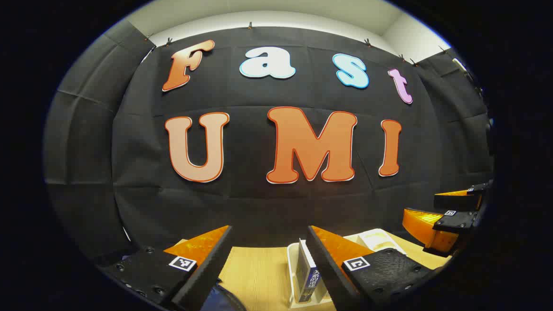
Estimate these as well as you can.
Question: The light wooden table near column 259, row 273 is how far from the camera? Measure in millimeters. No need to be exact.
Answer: The depth is 412 mm.

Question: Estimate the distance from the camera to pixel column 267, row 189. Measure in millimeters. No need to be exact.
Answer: Maybe 573 mm.

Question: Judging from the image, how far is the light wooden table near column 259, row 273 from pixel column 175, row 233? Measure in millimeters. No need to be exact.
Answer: Looks like 485 mm.

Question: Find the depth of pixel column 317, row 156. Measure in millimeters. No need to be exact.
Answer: It's 557 mm away.

